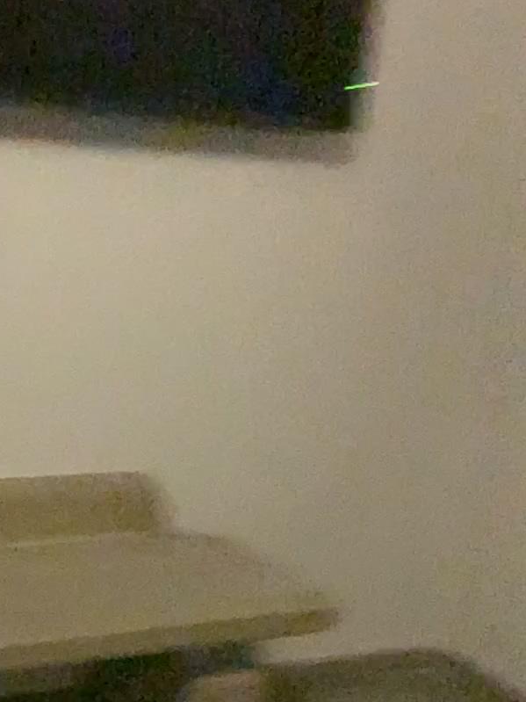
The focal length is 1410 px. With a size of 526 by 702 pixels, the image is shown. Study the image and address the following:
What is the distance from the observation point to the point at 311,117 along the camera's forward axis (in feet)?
10.7

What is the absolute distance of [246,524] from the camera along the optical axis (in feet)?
11.5

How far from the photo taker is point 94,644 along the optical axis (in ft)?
8.65

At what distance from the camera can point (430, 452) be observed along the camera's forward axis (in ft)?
12.3

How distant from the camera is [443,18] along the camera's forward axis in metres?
3.51

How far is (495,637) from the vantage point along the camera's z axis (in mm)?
3607

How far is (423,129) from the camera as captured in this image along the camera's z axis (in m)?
3.54

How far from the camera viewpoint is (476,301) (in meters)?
3.67

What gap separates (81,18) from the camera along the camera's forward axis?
2.88 metres
